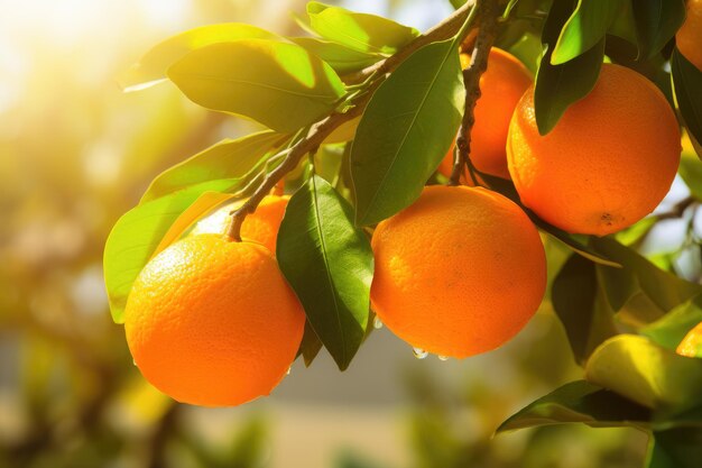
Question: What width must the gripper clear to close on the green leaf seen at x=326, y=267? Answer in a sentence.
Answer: The width of the green leaf seen at x=326, y=267 is 3.7 cm.

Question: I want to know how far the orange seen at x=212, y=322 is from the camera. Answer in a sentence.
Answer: In this image, the depth of the orange seen at x=212, y=322 is roughly 56.1 cm.

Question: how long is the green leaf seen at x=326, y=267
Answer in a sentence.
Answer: The span of the green leaf seen at x=326, y=267 along its longest direction is 8.1 cm.

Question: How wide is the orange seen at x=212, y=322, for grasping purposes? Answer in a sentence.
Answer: Edge to edge, the orange seen at x=212, y=322 spans 7.5 cm.

